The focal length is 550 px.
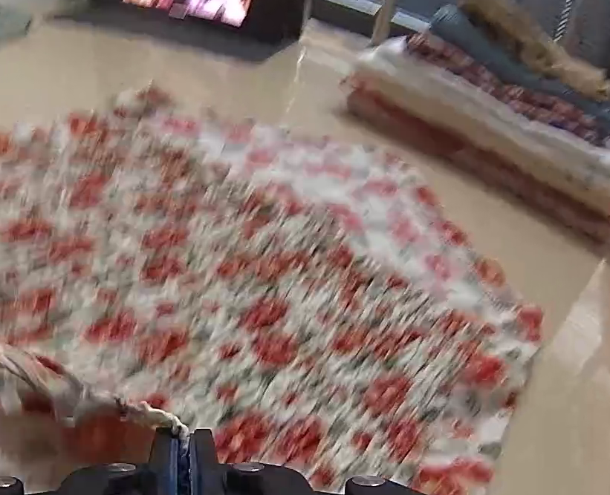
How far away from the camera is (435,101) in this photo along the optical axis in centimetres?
47.0

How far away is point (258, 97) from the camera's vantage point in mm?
490

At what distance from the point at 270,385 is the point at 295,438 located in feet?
0.09

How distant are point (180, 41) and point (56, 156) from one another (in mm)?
341

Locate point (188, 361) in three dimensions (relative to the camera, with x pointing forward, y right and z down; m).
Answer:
(0.207, -0.045, 0.044)

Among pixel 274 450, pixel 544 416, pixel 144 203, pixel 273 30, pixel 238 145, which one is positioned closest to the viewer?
pixel 274 450

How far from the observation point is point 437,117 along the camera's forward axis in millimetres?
474

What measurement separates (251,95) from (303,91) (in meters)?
0.07

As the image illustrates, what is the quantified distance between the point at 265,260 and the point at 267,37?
0.47 meters

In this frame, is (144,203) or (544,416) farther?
(144,203)

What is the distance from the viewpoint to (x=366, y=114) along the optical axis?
1.660 ft

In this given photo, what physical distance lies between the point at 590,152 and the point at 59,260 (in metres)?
0.42

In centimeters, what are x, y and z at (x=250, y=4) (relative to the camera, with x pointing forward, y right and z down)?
(65.8, -5.7, -31.2)

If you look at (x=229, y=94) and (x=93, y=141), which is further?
(x=229, y=94)

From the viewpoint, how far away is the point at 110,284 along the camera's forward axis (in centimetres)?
22.9

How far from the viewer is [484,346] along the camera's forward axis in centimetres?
25.9

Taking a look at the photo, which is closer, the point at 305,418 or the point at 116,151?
the point at 305,418

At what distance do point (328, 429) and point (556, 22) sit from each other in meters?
0.74

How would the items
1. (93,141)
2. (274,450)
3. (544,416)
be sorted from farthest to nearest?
(93,141)
(544,416)
(274,450)

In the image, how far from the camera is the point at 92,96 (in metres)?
0.41

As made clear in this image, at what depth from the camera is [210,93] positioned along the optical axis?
1.539ft

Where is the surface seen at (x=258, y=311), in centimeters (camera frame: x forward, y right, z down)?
(24.3, -2.0, 2.8)

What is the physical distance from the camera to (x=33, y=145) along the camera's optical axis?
30.9cm
